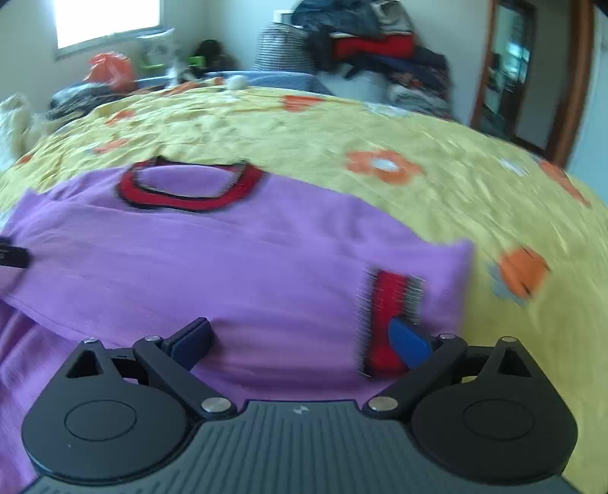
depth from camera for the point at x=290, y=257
About 7.6 inches.

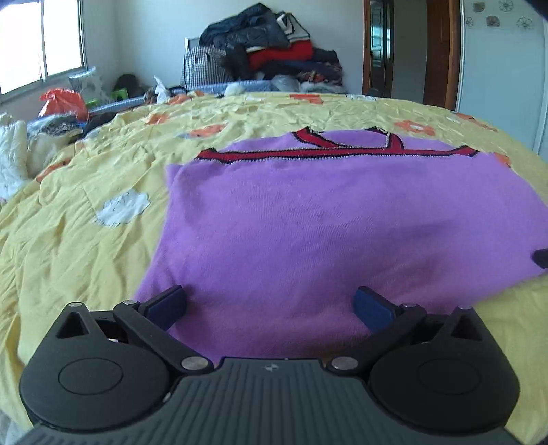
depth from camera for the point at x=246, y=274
About 6.0 inches.

